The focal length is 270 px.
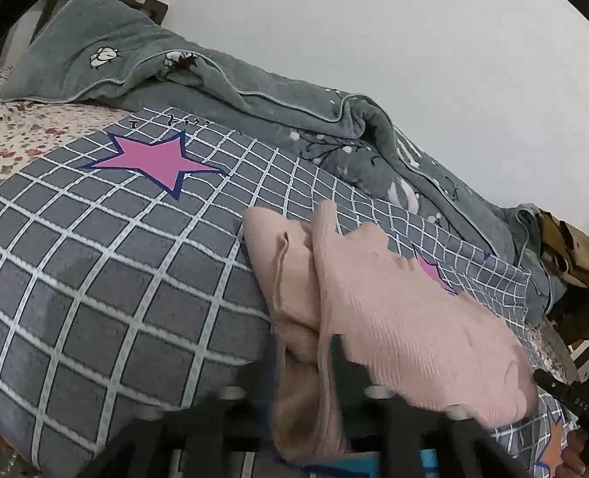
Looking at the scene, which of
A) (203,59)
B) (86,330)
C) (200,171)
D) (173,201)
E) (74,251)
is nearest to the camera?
(86,330)

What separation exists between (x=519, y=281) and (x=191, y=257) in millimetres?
786

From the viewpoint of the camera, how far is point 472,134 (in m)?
0.779

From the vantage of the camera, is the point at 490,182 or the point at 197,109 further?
the point at 490,182

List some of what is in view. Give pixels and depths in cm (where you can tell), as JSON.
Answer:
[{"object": "pale pink ribbed garment", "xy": [395, 302]}, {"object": "rumpled grey-green quilt", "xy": [264, 85], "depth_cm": 49.5}, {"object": "grey checked bed cover", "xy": [91, 277], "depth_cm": 13.0}]

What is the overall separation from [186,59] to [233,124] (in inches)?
6.72

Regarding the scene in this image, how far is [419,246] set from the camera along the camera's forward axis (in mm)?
497

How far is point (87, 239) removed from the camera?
14.7 centimetres

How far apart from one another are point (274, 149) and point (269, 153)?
0.079 ft

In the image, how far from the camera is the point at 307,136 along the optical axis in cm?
51.3

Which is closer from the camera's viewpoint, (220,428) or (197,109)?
(220,428)

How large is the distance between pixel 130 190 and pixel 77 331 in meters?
0.142

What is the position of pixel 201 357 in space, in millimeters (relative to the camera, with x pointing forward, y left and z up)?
(132, 53, -65)

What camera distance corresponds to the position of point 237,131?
442 millimetres

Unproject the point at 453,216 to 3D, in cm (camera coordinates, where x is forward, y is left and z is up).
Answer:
(56.3, -38.2, 6.5)

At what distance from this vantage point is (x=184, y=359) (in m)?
0.127

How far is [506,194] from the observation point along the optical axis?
0.839 meters

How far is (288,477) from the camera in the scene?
4.22 inches
